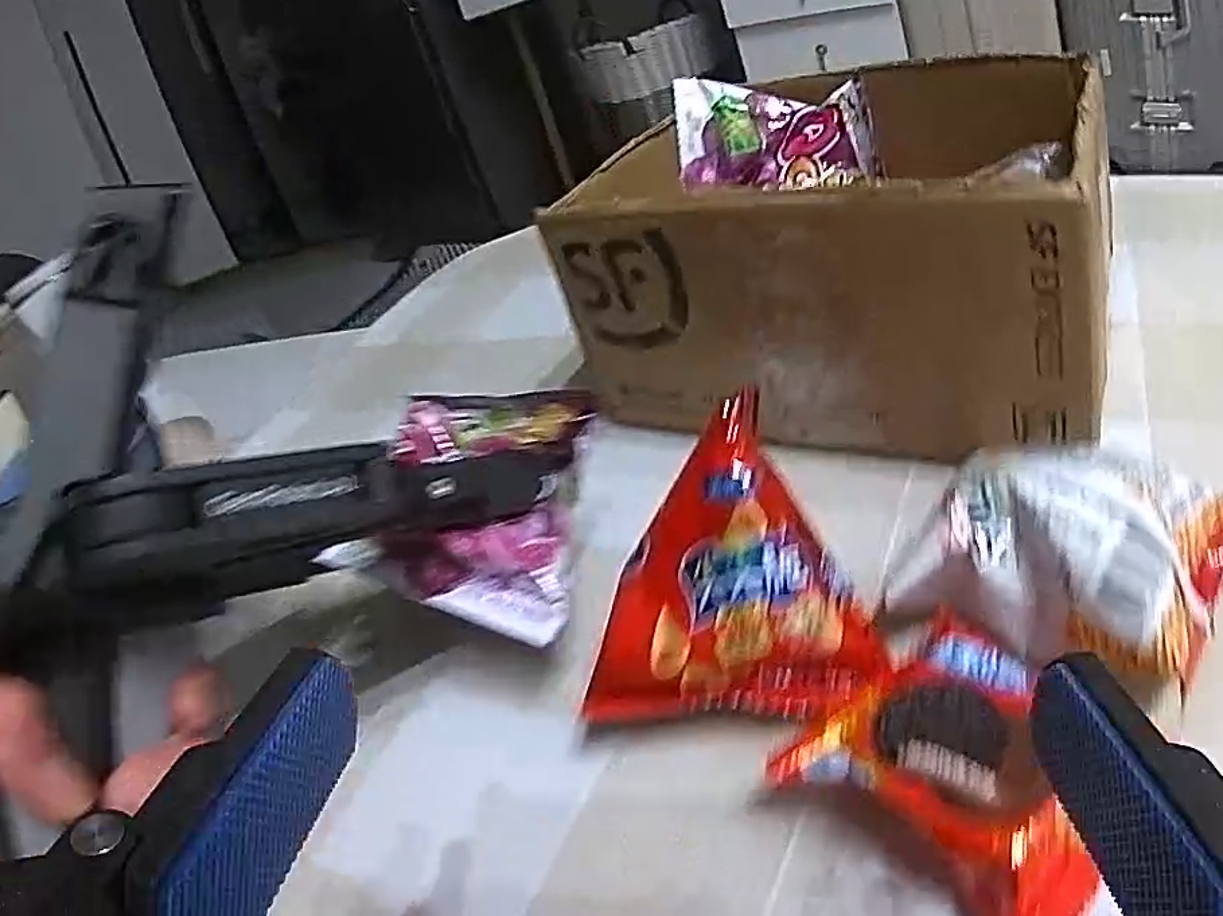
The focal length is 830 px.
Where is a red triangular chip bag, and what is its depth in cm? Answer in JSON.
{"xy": [737, 589], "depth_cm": 22.2}
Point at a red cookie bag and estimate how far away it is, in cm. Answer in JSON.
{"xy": [953, 764], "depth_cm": 17.6}
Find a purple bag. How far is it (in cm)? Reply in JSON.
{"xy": [778, 139], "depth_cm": 33.7}
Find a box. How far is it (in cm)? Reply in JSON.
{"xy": [845, 293], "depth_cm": 28.0}
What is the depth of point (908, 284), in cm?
26.5
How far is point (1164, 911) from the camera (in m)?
0.068
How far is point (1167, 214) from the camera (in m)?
0.414
